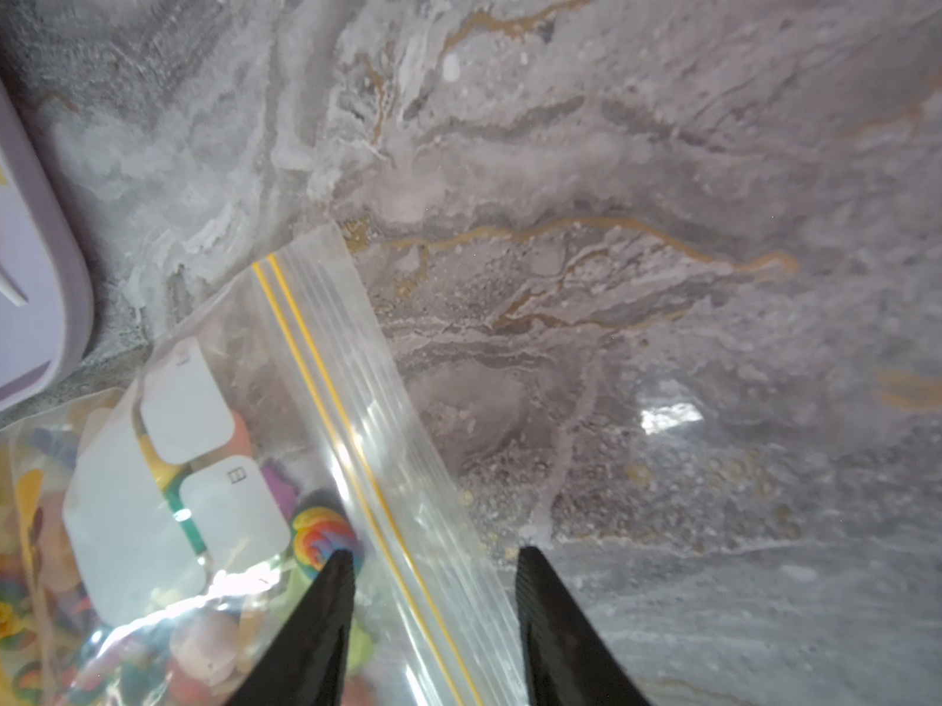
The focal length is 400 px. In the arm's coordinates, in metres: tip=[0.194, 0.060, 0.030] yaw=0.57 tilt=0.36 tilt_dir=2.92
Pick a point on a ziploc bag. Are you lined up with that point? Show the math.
Ziploc bag: pixel (102, 557)
Where the gripper would land: (452, 513)
Error right in the picture ≈ -0.082 m
Error up in the picture ≈ -0.001 m
Picture right, in the arm's axes = (cos(yaw), sin(yaw)) = (cos(0.57), sin(0.57)) = (0.842, 0.540)
Picture up, in the arm's axes = (-sin(yaw), cos(yaw)) = (-0.540, 0.842)
Move = error right × picture right + error up × picture up = -0.082 × (0.842, 0.540) + (-0.001) × (-0.540, 0.842) = (-0.069, -0.045) m
Target = tip + move = (0.194, 0.060) + (-0.069, -0.045) = (0.125, 0.015) m
Distance to move = √((-0.069)² + (-0.045)²) = 0.082 m
Lined up (within 0.02 m)? 0.082 ≥ 0.02, so no
